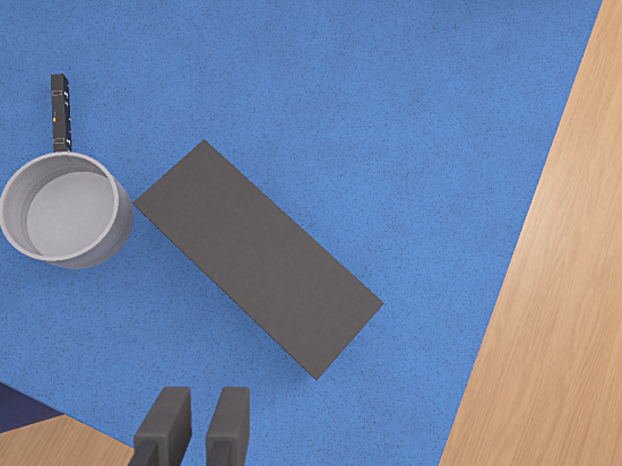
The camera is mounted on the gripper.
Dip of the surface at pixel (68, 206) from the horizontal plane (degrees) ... 0 deg
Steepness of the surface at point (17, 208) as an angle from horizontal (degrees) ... 89 deg
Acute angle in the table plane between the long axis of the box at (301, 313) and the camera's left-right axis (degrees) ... 43 deg
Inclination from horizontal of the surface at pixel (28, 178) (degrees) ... 90 deg
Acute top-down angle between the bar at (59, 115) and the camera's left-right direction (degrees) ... 80 deg
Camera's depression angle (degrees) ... 74 deg
